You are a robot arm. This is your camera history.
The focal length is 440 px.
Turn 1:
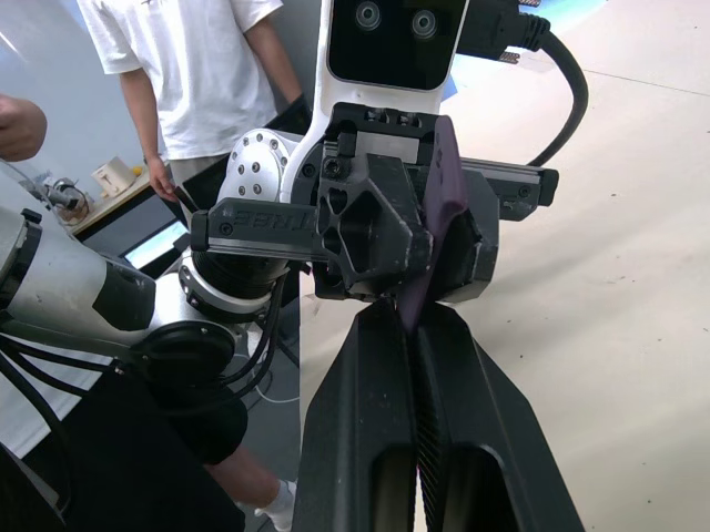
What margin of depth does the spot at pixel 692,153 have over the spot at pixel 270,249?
Approx. 176 millimetres
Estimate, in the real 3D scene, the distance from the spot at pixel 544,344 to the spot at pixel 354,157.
Approx. 184 millimetres
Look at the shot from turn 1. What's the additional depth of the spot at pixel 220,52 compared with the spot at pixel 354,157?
Approx. 944 millimetres
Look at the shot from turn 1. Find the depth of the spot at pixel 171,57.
Approx. 1053 millimetres
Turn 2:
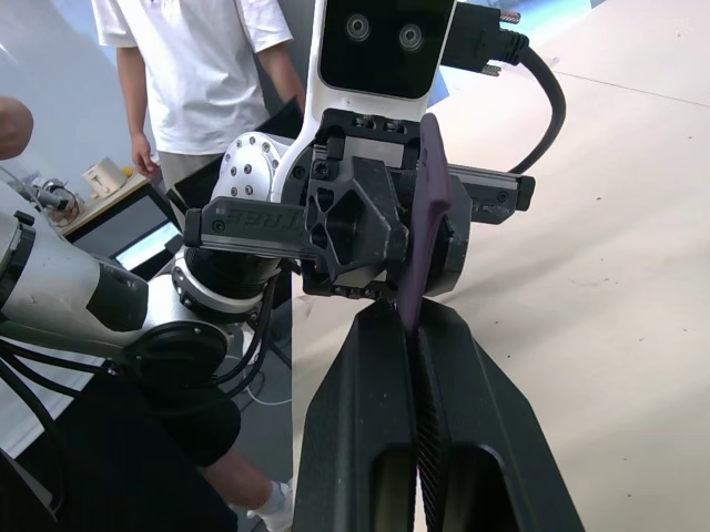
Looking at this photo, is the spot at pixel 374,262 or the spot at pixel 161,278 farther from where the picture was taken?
The spot at pixel 161,278
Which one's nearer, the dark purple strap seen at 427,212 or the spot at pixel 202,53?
The dark purple strap seen at 427,212
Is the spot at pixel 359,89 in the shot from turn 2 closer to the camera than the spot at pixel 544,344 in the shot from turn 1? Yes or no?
Yes
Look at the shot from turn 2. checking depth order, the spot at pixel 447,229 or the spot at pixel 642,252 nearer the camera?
The spot at pixel 447,229
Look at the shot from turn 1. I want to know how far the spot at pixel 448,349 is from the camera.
Approx. 70 millimetres
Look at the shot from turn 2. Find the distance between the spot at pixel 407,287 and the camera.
Approx. 80 millimetres
